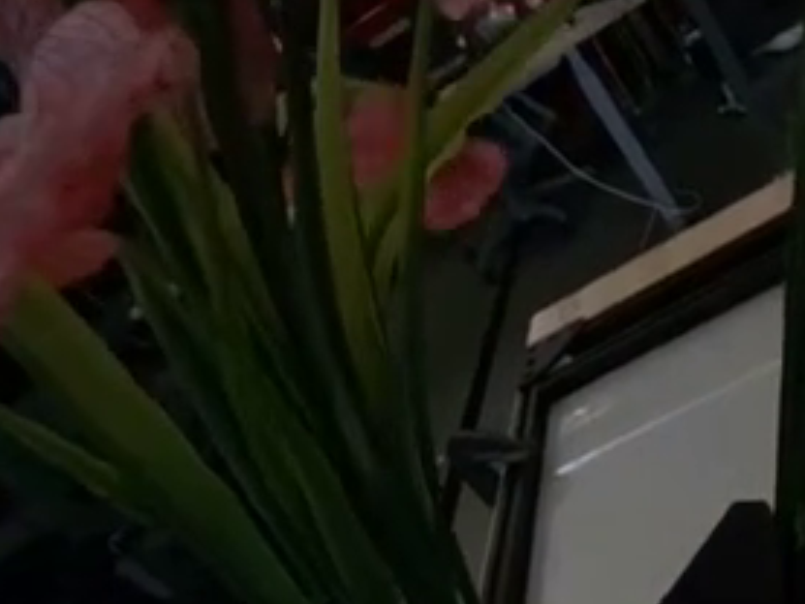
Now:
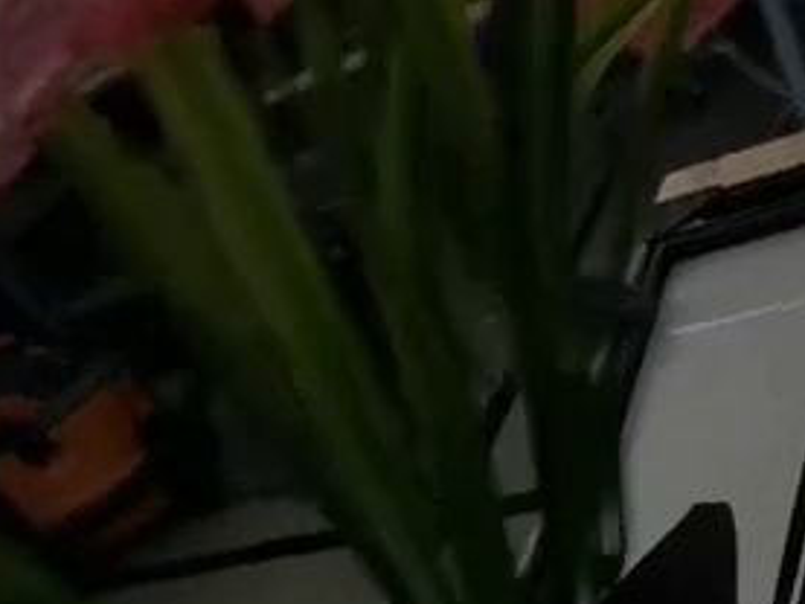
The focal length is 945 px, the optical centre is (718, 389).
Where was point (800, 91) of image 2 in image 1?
[660, 197]
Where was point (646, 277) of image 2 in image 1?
[526, 426]
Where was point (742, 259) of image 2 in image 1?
[615, 385]
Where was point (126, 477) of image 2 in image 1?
out of view
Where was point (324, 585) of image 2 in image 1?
out of view
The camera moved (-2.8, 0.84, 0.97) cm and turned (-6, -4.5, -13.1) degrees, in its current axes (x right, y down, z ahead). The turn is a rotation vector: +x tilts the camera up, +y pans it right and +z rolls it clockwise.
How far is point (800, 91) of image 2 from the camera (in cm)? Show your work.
Match in image 1: (660, 197)
Lens distortion: small
Corrected for the turn = (660, 197) rotated by (6, 4.5, 13.1) degrees = (791, 92)
Parallax in x = 791 - 800 = -9 px, too small to triangulate
Depth by eye ~ 304.4 cm
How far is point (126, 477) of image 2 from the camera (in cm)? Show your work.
Match in image 1: out of view, so can't triangulate
Depth by eye ~ 242.5 cm
